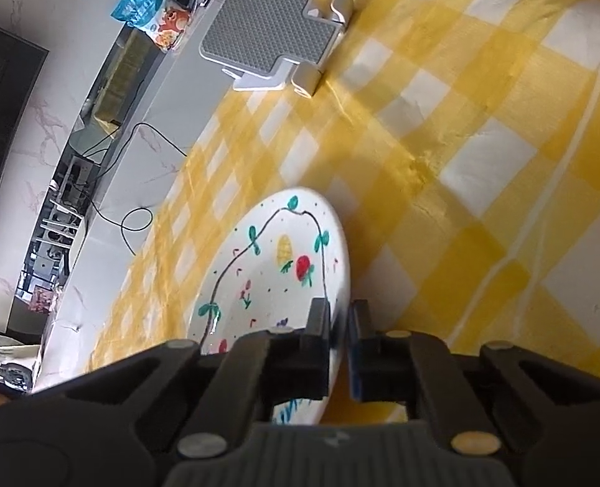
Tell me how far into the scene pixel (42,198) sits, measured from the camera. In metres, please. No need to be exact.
That's 1.59m.

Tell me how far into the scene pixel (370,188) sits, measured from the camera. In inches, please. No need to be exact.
It's about 7in away.

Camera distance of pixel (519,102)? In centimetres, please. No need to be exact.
About 14cm from the camera.

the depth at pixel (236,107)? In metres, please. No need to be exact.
Somewhere near 0.36m.

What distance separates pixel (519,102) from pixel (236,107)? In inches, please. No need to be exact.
Approximately 10in.

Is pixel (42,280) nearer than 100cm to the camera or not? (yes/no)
No

